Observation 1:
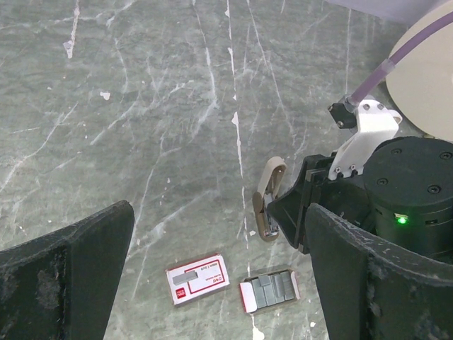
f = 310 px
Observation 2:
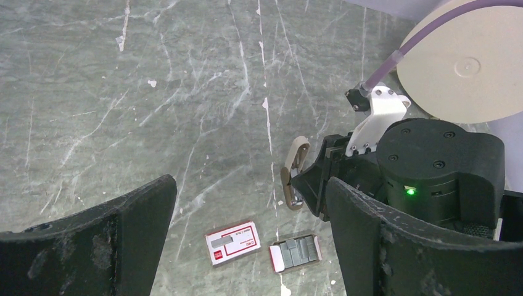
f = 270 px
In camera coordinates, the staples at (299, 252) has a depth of 38.4cm.
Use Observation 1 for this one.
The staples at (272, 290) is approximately 4.0cm in width.
